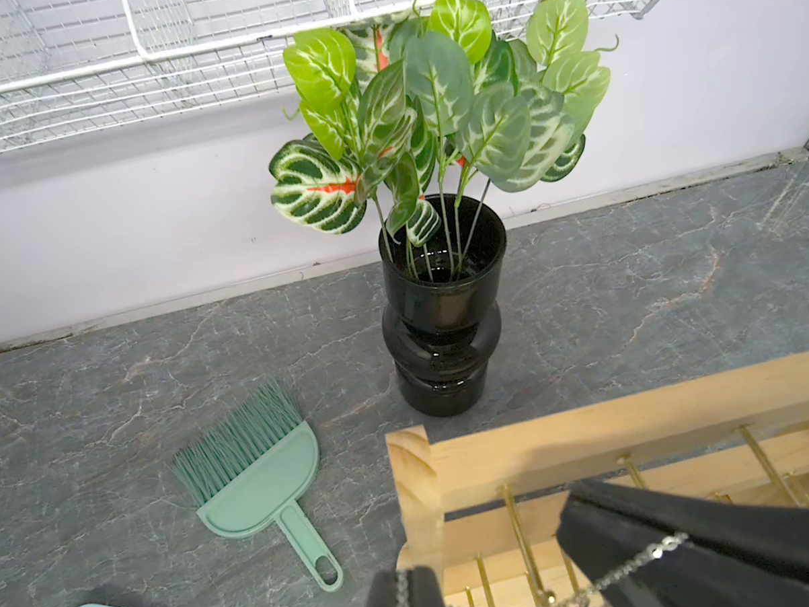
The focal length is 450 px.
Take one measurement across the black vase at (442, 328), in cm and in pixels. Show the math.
Physical span ≈ 16.9 cm
Opposite edges: (442, 227), (442, 416)
Span in the image = 416 - 227 = 189 px
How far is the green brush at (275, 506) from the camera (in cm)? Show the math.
Physical span ≈ 18.4 cm
Opposite edges: (223, 421), (328, 591)
Span in the image = sqrt((328 - 223)^2 + (591 - 421)^2) = 200 px
Distance = focal length * physical span / span in the image = 450 * 18.4 / 200 = 41.4 cm
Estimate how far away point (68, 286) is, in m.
0.544
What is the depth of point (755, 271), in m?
0.515
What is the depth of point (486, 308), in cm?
34.0
